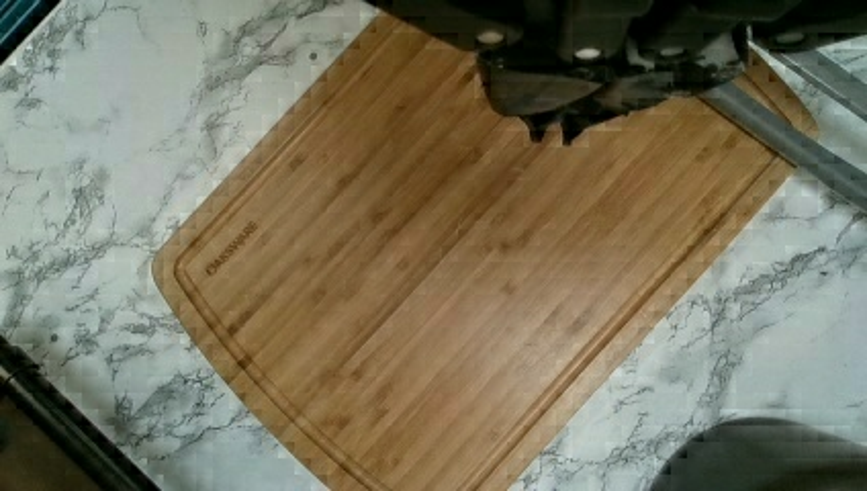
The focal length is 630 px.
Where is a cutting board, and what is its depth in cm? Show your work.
Pixel: (461, 266)
Opposite edges: (304, 97), (608, 371)
Size in pixels = √((608 − 304)² + (371 − 97)²) = 409 px
Physical size ≈ 29.0 cm
Depth = focal length × physical size ÷ size in pixels = 630 × 29.0 ÷ 409 = 44.7 cm
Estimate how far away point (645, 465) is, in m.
0.428
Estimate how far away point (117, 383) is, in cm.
45.6
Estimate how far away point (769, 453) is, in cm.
35.9
